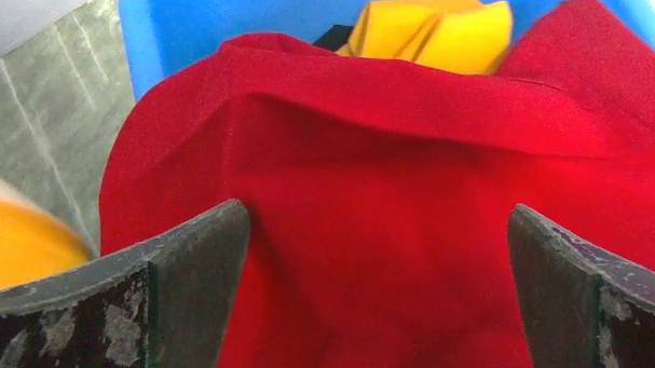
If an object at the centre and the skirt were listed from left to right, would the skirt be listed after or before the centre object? after
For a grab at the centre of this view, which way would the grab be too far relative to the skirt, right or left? left
